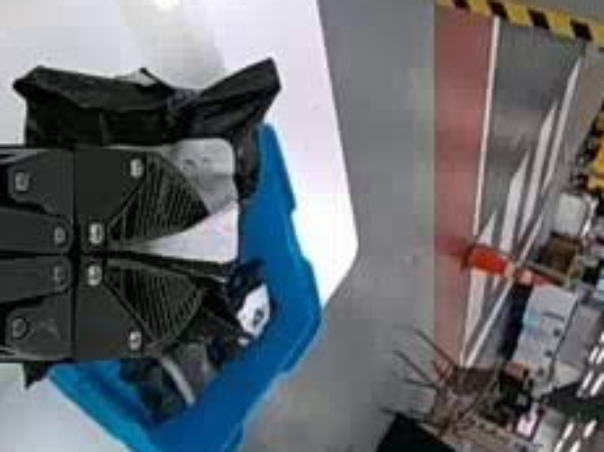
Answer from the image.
**Question:** What's the range from the camera to point (x=367, y=312)?
**Answer:** Approx. 346 cm

**Question:** Point (x=385, y=435) further away than point (x=79, y=1)?
**Answer:** Yes

**Question:** Of point (x=74, y=416) and point (x=362, y=194), which one is farther from the camera?
**Answer:** Point (x=362, y=194)

**Question:** I'm trying to figure out if point (x=369, y=265) or point (x=466, y=327) is closer to the camera. Which?
**Answer:** Point (x=369, y=265)

**Question:** how far between point (x=74, y=416) and point (x=385, y=435)
**Answer:** Approx. 463 cm

**Question:** For the log: distance between point (x=362, y=194) and point (x=466, y=327)?
**Answer:** Approx. 402 cm

